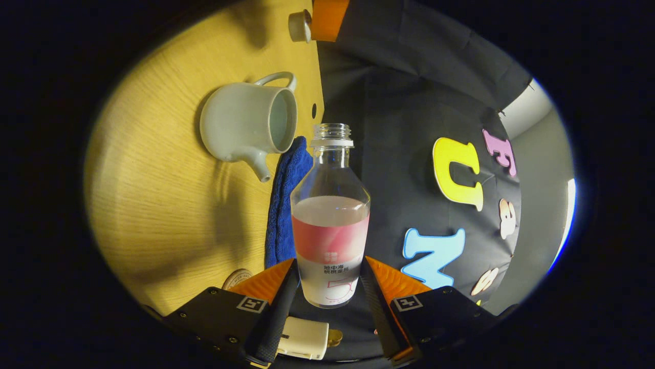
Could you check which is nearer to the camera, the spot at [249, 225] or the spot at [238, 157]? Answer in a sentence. When the spot at [249, 225] and the spot at [238, 157] are compared by distance to the camera, the closer is the spot at [238, 157].
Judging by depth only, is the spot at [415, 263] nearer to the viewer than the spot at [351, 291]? no
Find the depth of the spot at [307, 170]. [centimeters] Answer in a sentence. The distance from the camera to the spot at [307, 170] is 36.2 centimeters.
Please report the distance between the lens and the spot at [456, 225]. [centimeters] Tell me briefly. The spot at [456, 225] sits 49.2 centimeters from the camera.
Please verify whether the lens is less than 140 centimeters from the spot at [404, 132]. yes
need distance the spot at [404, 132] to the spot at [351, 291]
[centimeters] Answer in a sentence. The 3D distance between the spot at [404, 132] and the spot at [351, 291] comes to 63.8 centimeters.
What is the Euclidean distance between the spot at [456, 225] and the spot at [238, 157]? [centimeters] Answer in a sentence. Going straight from the spot at [456, 225] to the spot at [238, 157] covers 72.4 centimeters.
